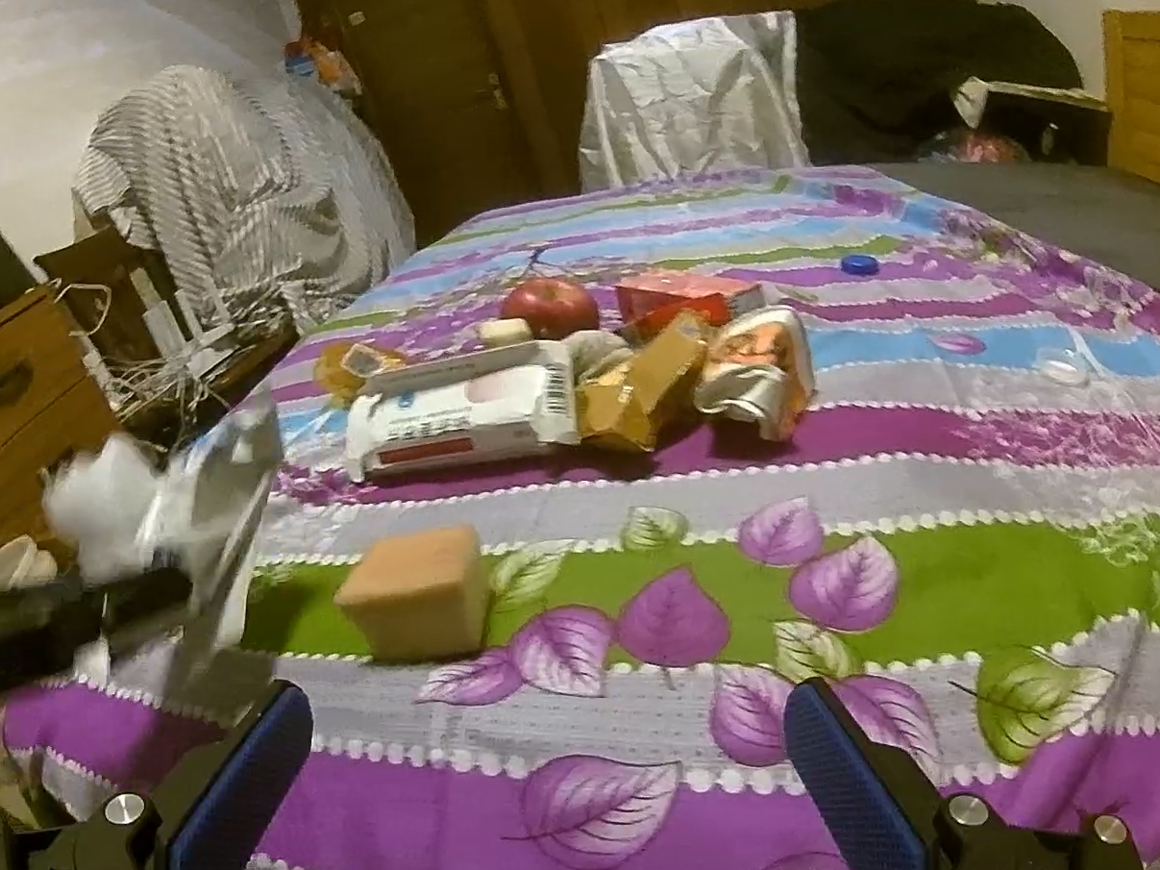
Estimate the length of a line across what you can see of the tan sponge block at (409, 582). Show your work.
Real size ~ 4.8 cm
Endpoints: (402, 534), (423, 661)
Size in pixels = sqrt((423 - 402)**2 + (661 - 534)**2) = 129 px
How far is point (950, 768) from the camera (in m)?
0.127
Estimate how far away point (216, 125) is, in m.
1.180
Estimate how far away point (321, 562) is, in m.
0.282
